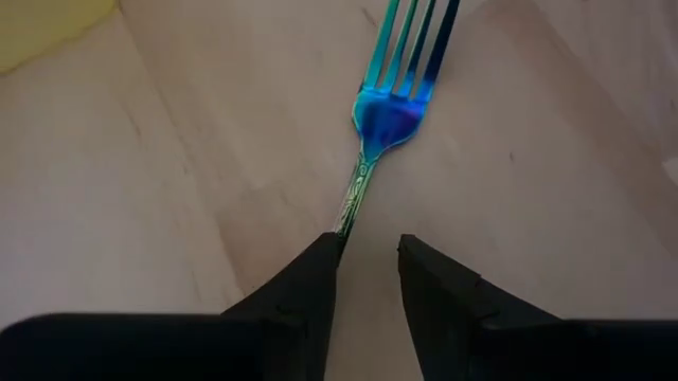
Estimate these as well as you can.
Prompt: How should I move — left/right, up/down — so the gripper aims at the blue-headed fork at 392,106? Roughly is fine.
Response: 1 centimeter right, 4 centimeters up

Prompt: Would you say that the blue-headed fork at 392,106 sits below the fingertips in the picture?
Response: no

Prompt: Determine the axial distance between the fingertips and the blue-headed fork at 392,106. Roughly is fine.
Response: 2 centimeters

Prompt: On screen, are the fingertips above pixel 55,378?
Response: yes

